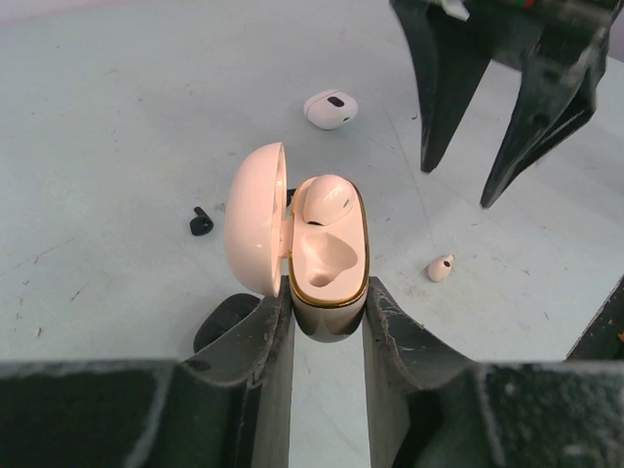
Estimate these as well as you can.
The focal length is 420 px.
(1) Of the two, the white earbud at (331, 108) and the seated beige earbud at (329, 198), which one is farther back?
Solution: the white earbud
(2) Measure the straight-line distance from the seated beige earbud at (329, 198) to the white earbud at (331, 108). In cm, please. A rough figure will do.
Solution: around 32 centimeters
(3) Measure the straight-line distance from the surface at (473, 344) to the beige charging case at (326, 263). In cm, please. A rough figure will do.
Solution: around 21 centimeters
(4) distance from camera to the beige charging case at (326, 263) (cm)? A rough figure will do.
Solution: around 12 centimeters
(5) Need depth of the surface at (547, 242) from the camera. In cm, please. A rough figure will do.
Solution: around 35 centimeters
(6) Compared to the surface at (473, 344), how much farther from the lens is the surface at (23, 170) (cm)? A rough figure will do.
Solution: around 10 centimeters
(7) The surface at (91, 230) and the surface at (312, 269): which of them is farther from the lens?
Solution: the surface at (91, 230)
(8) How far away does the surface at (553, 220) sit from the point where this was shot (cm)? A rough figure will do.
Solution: around 36 centimeters
